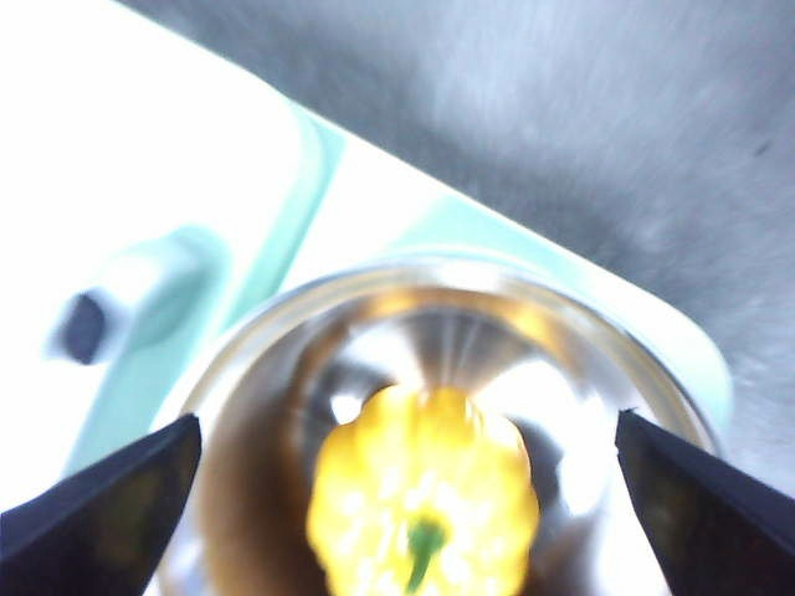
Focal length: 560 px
Counting only the direction the gripper points, the pumpkin is ahead of the jaw tips by 3.5 cm.
I need to move sideways to line up with the pumpkin, and the move is 0.4 cm to the right.
In the wrist camera frame, the gripper points at the pumpkin by going down.
